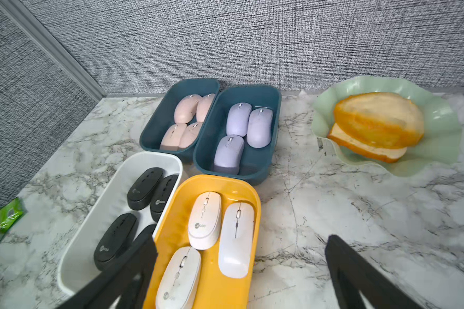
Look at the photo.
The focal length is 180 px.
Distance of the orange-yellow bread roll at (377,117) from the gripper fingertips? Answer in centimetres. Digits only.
32.4
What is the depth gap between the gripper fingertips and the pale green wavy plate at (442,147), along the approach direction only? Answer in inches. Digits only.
7.5
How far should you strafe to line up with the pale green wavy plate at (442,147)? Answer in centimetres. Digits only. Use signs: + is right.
31.8
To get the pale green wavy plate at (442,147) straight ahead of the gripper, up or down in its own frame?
down
